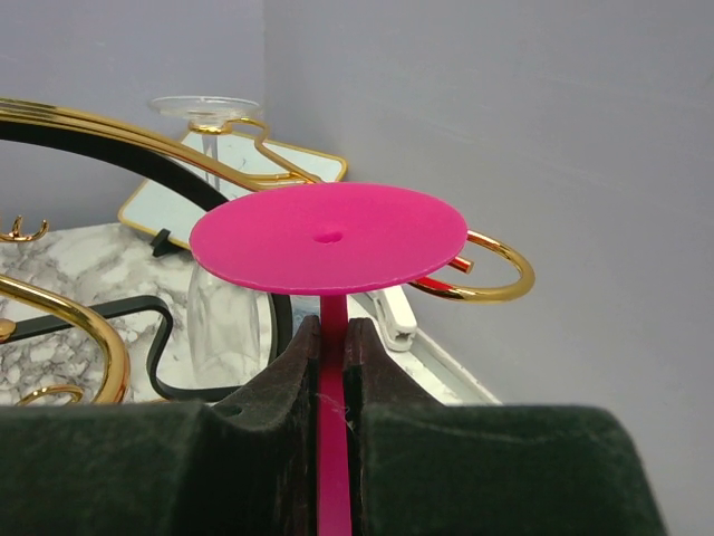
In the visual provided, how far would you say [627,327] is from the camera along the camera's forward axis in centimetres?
33.5

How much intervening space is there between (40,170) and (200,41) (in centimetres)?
30.7

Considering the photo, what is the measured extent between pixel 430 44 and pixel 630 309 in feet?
1.03

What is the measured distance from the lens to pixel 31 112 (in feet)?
0.46

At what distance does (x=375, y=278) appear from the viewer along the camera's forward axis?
0.10 m

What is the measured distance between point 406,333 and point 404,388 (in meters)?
0.41

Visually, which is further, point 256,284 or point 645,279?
point 645,279

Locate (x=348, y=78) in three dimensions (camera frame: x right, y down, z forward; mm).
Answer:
(-14, -252, 577)

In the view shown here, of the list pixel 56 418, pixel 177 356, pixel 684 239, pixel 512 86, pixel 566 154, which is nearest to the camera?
pixel 56 418

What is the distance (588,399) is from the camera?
0.38m

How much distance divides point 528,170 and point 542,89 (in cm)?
6.5

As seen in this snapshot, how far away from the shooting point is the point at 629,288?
0.33m

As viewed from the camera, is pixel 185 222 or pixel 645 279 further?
pixel 185 222

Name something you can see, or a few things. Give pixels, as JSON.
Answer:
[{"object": "thin pink stem", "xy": [333, 370]}, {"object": "clear wine glass", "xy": [221, 295]}]

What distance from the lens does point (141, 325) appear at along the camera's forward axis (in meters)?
0.49

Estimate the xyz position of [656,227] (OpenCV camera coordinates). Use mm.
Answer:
(209, -30, 306)

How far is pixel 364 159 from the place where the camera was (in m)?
0.59

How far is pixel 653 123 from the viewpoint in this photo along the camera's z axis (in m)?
0.29
